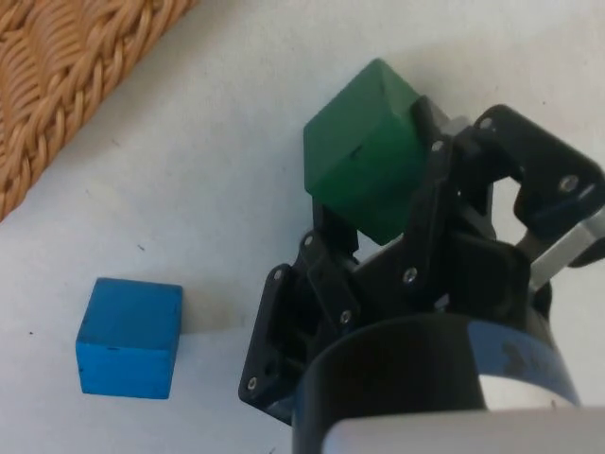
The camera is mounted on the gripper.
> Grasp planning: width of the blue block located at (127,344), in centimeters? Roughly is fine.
5 cm.
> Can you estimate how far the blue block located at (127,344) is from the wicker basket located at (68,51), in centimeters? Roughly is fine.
17 cm.
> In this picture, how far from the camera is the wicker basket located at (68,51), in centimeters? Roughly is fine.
20 cm.
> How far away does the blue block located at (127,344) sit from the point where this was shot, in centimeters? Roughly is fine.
31 cm.
